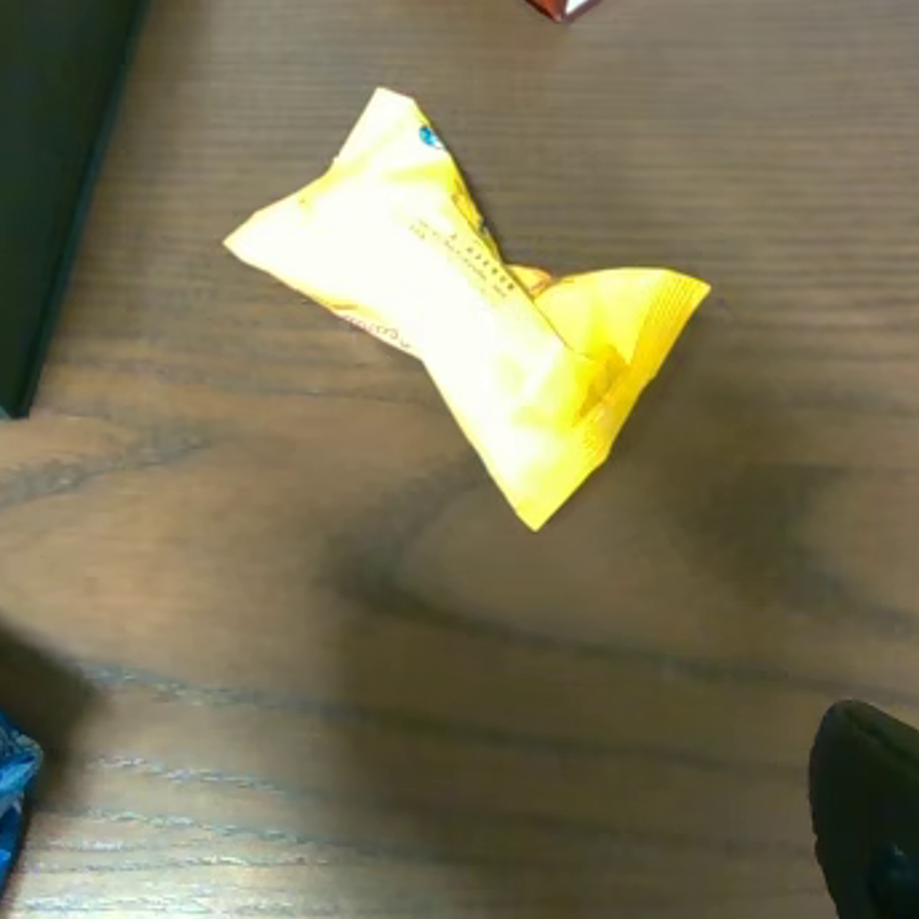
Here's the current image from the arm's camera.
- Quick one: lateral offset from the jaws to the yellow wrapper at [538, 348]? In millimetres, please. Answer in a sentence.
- Lining my fingers up with the yellow wrapper at [538, 348] takes a sideways move of 34 mm to the right.
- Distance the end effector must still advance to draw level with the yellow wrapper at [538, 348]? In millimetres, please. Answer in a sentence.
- The along-axis distance from the fingertips to the yellow wrapper at [538, 348] works out to 107 mm.
